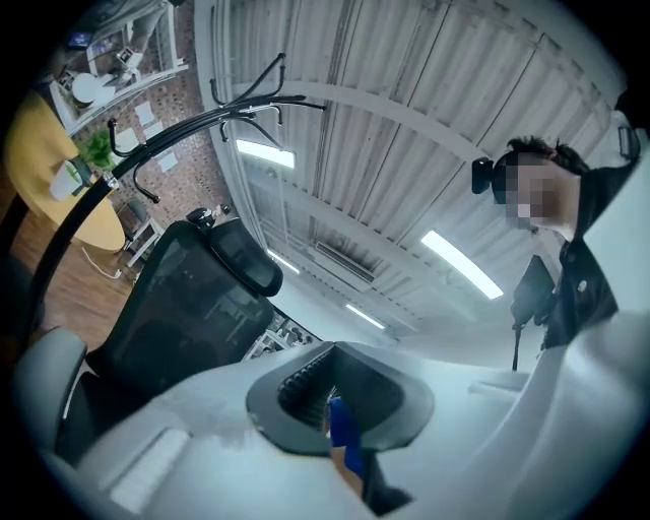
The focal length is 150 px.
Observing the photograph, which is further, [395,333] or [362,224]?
[395,333]

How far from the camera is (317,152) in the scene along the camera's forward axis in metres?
1.86

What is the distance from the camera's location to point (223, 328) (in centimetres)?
43.2

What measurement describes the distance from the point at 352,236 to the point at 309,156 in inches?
54.79

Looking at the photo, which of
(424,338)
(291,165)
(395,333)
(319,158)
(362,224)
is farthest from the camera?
(395,333)

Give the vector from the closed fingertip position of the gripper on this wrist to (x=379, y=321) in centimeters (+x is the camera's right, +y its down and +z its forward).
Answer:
(129.4, 149.3, 363.2)

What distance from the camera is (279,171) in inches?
77.29

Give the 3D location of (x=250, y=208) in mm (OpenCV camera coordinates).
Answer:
(-1789, -1216, 3146)

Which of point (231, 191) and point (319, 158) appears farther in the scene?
point (231, 191)

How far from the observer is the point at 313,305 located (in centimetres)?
422.9

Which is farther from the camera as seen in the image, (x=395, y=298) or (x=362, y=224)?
(x=395, y=298)

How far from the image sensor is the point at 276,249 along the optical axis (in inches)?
169.46

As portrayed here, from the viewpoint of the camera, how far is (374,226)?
2314 millimetres

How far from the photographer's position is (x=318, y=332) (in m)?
3.92

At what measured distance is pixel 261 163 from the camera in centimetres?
232.4

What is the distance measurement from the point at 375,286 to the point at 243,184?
3617mm

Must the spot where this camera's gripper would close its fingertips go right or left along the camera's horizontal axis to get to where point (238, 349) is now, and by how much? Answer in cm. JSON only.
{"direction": "left", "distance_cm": 33.7}

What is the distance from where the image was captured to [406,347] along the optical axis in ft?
11.38

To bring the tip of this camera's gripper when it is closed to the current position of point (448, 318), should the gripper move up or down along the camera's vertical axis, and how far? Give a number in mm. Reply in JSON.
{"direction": "down", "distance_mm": 1123}

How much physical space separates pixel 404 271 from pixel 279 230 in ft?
9.51

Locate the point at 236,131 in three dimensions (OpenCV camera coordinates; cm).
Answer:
(-153.6, -216.1, 183.6)

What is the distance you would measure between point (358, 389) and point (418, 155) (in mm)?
1920

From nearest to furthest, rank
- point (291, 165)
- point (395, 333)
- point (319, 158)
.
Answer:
point (291, 165), point (319, 158), point (395, 333)

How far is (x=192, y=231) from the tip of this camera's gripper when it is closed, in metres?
0.49

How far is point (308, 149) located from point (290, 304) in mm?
3713

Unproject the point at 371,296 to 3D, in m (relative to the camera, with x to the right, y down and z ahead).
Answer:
(0.997, 0.808, 3.529)

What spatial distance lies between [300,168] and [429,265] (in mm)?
2599
